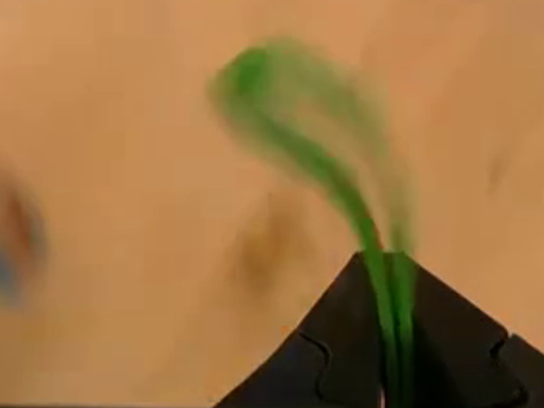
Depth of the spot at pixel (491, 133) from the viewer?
30.5 cm.
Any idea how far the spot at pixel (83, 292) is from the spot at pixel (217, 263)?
6.4 cm.
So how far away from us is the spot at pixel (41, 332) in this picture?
30.0 cm.
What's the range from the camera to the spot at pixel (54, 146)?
29.4 cm.
